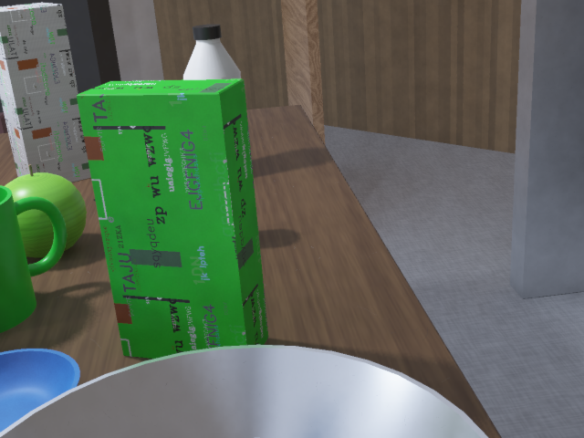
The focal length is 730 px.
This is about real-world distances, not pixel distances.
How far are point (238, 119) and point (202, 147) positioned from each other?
0.03 metres

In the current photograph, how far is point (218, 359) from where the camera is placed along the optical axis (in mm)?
396

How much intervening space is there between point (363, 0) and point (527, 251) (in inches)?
68.95

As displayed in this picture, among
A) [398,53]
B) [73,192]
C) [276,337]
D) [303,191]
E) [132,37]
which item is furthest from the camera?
[132,37]

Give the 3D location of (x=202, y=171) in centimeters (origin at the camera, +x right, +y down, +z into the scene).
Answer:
(-5.1, -2.7, 41.6)

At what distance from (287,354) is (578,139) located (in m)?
1.41

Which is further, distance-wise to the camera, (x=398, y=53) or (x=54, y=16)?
(x=398, y=53)

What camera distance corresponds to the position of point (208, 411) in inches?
15.41

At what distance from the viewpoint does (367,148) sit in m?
3.08

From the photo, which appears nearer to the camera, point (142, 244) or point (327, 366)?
point (327, 366)

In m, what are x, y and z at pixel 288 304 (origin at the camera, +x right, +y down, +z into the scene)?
(-0.002, 0.063, 0.536)

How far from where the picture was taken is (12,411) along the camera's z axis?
1.403 feet

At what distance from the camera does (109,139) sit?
425 millimetres

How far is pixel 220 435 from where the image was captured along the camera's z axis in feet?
1.28

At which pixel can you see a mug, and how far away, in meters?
[14,256], 0.529 meters

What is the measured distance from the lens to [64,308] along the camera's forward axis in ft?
1.82

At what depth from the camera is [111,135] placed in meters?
0.42

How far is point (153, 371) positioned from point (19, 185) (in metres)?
0.30
